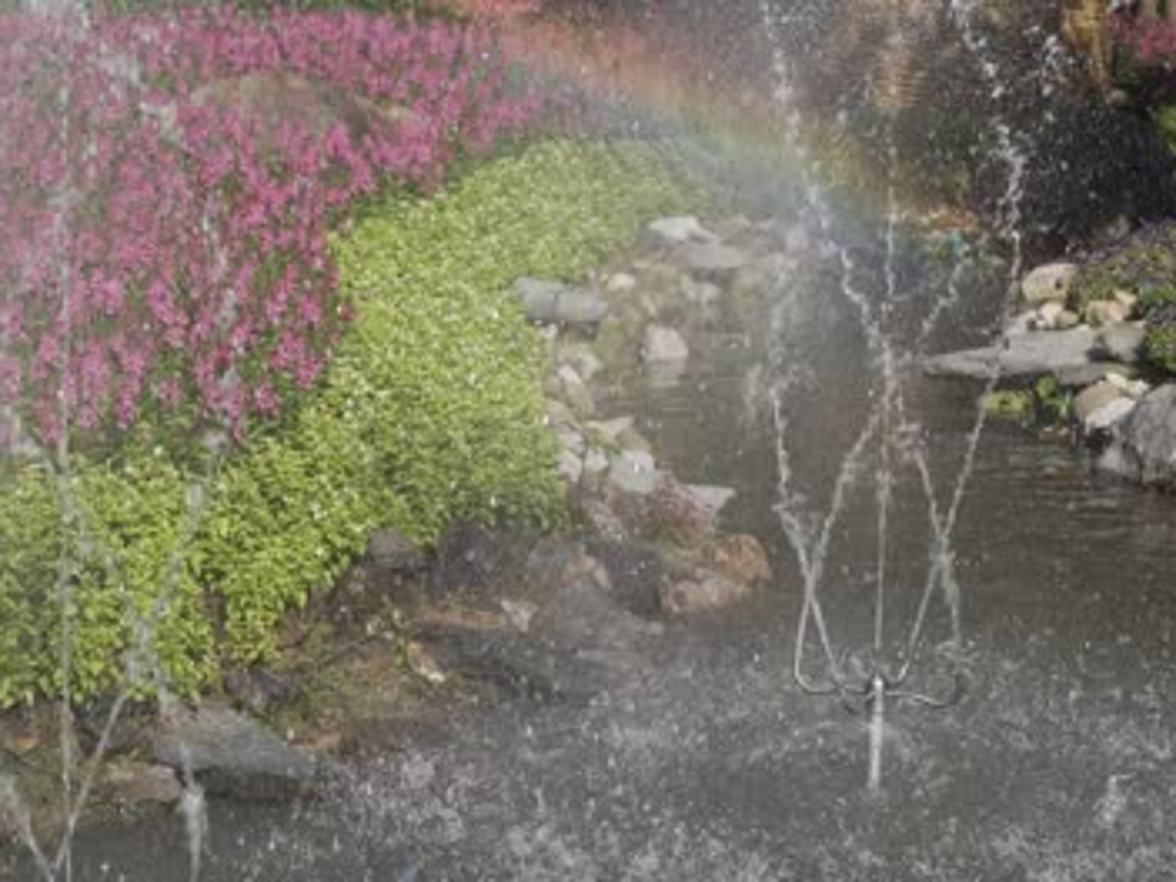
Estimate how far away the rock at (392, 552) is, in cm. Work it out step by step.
Opposite edges: (366, 553), (425, 553)
Physical span ≈ 28.0 cm
Span in pixels = 425 - 366 = 59 px
Focal length ≈ 1930 px
Distance = focal length · physical span / span in pixels = 1930 · 28.0 / 59 = 915.9 cm
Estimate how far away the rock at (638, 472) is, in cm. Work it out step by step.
Opposite edges: (607, 473), (662, 473)
Physical span ≈ 30.8 cm
Span in pixels = 662 - 607 = 55 px
Distance = focal length · physical span / span in pixels = 1930 · 30.8 / 55 = 1080.8 cm
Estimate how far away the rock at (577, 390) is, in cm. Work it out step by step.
Opposite edges: (555, 369), (594, 413)
Physical span ≈ 40.0 cm
Span in pixels = √((594 - 555)² + (413 - 369)²) = 59 px
Distance = focal length · physical span / span in pixels = 1930 · 40.0 / 59 = 1308.5 cm
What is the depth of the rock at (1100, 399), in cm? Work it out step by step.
Opposite edges: (1073, 417), (1120, 387)
Physical span ≈ 38.4 cm
Span in pixels = √((1120 - 1073)² + (417 - 387)²) = 56 px
Distance = focal length · physical span / span in pixels = 1930 · 38.4 / 56 = 1323.4 cm
